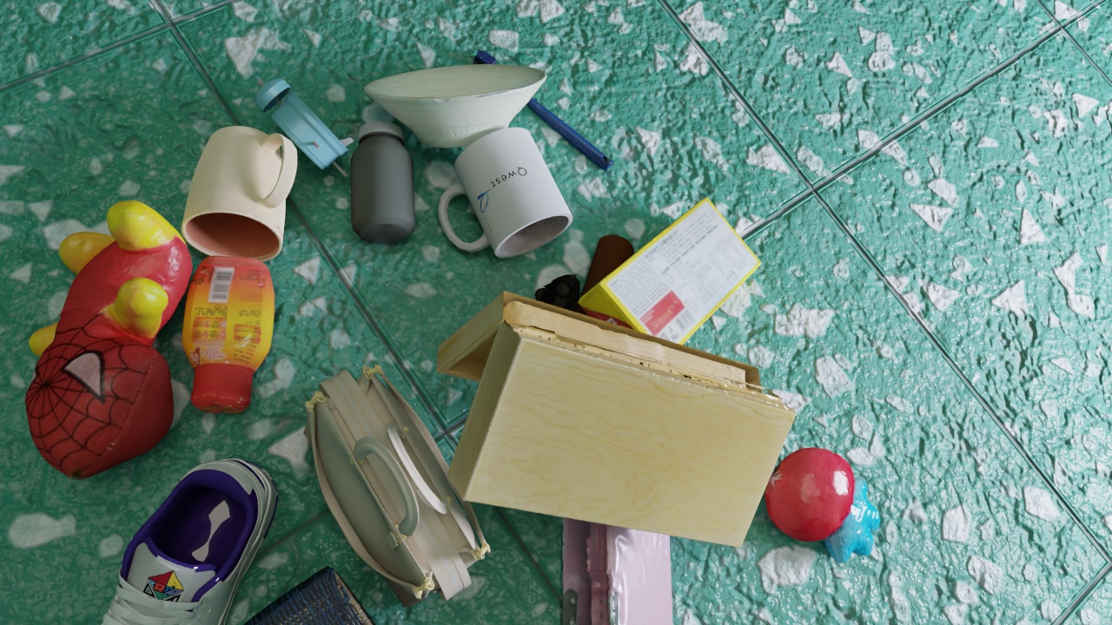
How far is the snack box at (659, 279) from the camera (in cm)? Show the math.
Edges: (590, 311), (716, 208)
Actual size ~ 15.8 cm
Size in the image = sqrt((716 - 590)**2 + (311 - 208)**2) = 163 px
Focal length ~ 800 px
Depth = focal length * actual size / size in the image = 800 * 15.8 / 163 = 77.5 cm
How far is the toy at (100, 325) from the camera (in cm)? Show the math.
Edges: (123, 201), (89, 477)
Actual size ~ 22.3 cm
Size in the image = sqrt((123 - 89)**2 + (477 - 201)**2) = 278 px
Depth = focal length * actual size / size in the image = 800 * 22.3 / 278 = 64.2 cm
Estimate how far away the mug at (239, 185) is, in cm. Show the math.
Edges: (251, 127), (226, 256)
Actual size ~ 11.8 cm
Size in the image = sqrt((251 - 226)**2 + (256 - 127)**2) = 131 px
Depth = focal length * actual size / size in the image = 800 * 11.8 / 131 = 72.1 cm
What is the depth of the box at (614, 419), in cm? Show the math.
Edges: (437, 369), (773, 471)
Actual size ~ 27.9 cm
Size in the image = sqrt((773 - 437)**2 + (471 - 369)**2) = 351 px
Depth = focal length * actual size / size in the image = 800 * 27.9 / 351 = 63.6 cm
